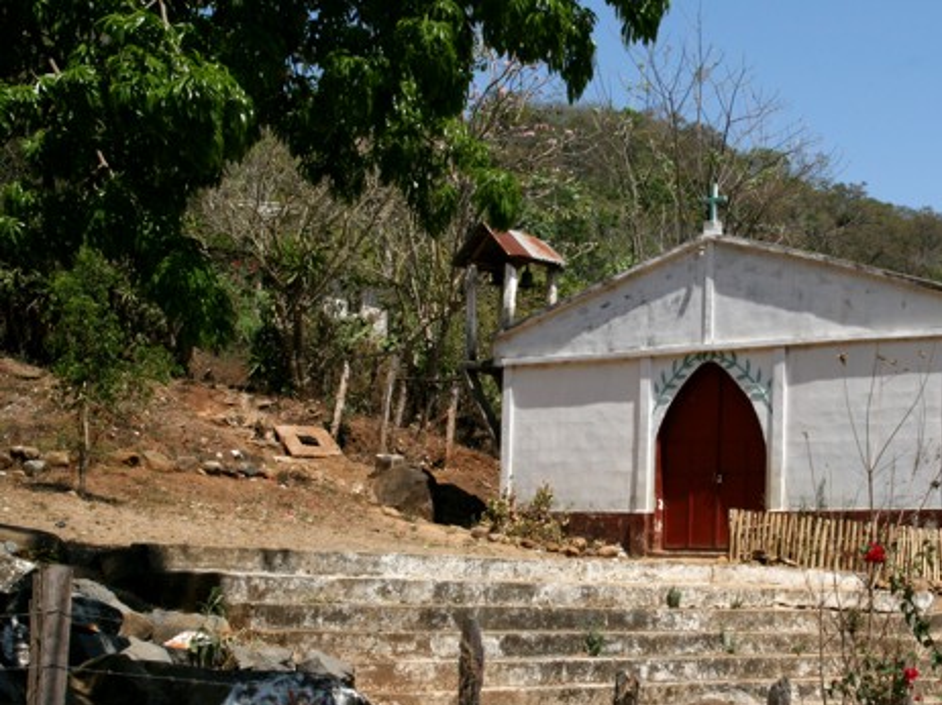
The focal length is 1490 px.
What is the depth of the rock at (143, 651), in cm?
857.8
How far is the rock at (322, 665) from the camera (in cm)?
924.2
